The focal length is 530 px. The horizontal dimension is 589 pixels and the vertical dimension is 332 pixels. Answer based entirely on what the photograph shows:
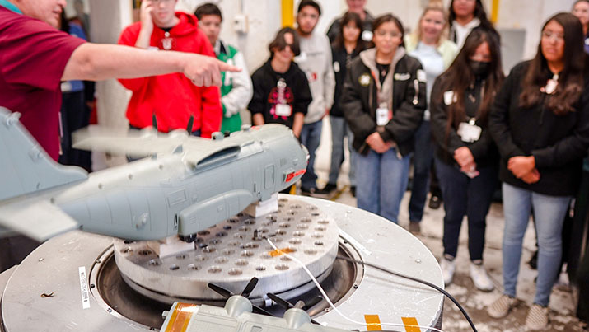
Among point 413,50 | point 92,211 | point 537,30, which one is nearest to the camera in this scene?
point 92,211

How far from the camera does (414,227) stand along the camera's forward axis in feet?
12.7

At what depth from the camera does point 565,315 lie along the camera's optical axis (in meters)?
2.78

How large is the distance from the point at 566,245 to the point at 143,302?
268cm

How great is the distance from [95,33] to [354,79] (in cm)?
224

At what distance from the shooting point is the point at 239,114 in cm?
369

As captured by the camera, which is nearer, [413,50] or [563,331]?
[563,331]

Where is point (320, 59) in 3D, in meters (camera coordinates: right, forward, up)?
(0.21, 4.18, 0.84)

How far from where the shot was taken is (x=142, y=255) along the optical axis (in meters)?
1.13

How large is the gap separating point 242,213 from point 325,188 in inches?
130

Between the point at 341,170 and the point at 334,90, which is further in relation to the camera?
the point at 341,170

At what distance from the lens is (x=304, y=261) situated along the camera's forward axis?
43.9 inches

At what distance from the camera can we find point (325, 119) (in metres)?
8.25

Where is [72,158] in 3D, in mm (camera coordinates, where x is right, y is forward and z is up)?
(-1722, 4122, 58)

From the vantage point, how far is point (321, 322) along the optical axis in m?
1.02

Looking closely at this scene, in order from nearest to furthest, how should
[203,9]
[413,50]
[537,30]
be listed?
[203,9]
[413,50]
[537,30]

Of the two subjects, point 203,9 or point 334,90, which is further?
point 334,90

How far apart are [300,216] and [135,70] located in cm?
54

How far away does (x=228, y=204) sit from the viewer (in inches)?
45.5

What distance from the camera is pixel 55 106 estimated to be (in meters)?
1.70

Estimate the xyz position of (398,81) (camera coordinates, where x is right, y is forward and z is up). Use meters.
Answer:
(0.62, 3.17, 0.51)

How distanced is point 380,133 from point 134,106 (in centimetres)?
140

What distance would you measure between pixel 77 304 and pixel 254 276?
365 millimetres
